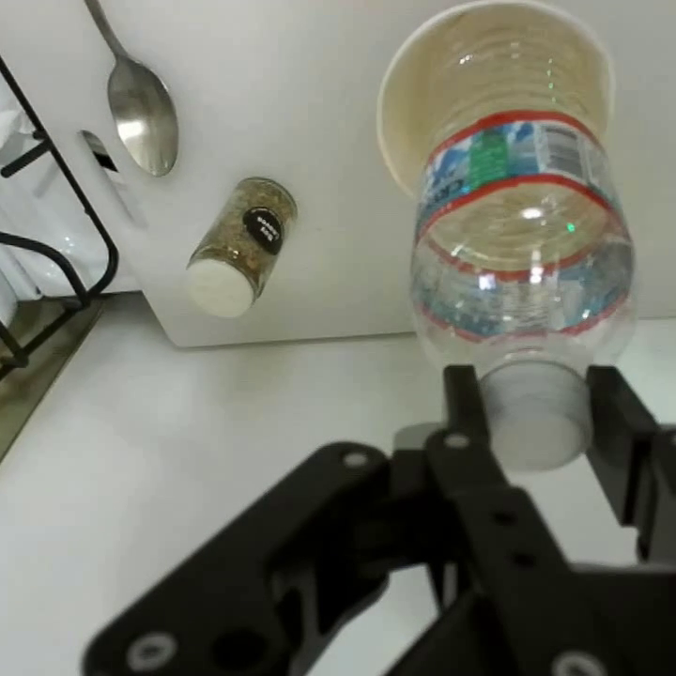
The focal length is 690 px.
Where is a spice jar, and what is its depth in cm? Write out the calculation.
Position in the image: (240, 246)
Edges: (209, 230), (274, 263)
Size in the image = sqrt((274 - 209)^2 + (263 - 230)^2) = 73 px
Actual size ≈ 4.0 cm
Distance = focal length * actual size / size in the image = 690 * 4.0 / 73 = 37.8 cm
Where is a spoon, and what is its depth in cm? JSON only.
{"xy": [144, 113], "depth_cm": 39.5}
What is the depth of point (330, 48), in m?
0.368
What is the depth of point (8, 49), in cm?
39.5
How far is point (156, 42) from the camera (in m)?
0.382
